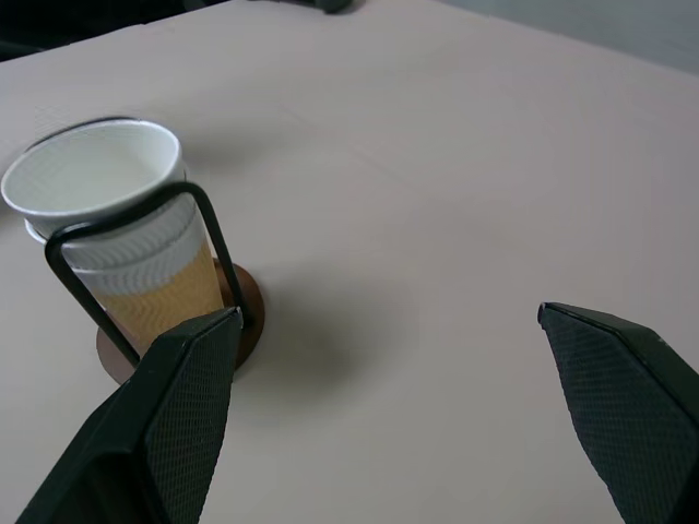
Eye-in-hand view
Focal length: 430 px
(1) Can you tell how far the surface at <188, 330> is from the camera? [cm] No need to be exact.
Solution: 8 centimeters
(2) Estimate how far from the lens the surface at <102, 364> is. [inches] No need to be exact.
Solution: 10 inches
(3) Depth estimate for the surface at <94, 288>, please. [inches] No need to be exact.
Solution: 8 inches
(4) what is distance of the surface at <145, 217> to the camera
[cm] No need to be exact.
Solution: 18 centimeters
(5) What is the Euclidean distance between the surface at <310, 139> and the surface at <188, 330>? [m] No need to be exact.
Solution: 0.37 meters
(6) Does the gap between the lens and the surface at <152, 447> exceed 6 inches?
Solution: no
